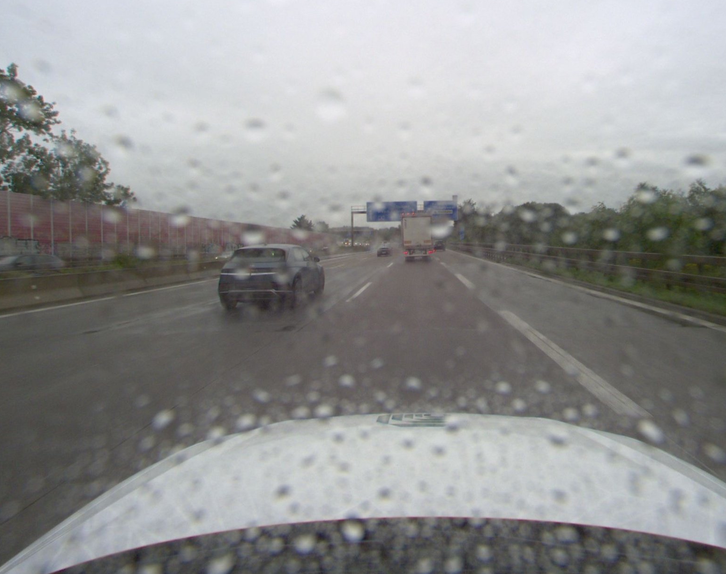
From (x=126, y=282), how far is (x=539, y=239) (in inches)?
1039

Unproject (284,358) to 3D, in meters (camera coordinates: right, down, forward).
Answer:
(-1.02, 0.94, 6.49)

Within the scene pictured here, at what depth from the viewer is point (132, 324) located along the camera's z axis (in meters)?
9.67

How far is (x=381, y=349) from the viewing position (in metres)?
6.75

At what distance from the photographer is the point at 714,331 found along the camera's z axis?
7.07m

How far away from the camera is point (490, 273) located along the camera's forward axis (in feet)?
69.2

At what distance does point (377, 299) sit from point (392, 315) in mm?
2708

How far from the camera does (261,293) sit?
9.69 metres

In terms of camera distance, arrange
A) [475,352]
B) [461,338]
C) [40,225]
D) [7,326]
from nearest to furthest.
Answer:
[475,352]
[461,338]
[7,326]
[40,225]

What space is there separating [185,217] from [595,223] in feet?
171

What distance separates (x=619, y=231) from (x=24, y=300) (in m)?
23.1

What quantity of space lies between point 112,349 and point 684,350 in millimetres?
8358

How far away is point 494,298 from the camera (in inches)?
480

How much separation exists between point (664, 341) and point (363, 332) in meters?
4.72

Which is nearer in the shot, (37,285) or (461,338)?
(461,338)

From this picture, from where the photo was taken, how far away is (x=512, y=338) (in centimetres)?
713

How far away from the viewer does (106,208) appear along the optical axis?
47.5 m

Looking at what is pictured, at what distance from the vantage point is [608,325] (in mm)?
7948

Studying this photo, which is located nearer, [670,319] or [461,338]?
[461,338]

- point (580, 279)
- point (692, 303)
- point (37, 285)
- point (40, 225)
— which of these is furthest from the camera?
point (40, 225)

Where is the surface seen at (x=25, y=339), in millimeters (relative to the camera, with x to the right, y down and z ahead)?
(-5782, 850, 8696)

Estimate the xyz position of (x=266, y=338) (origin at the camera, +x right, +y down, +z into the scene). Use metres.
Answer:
(-1.54, 0.82, 7.93)
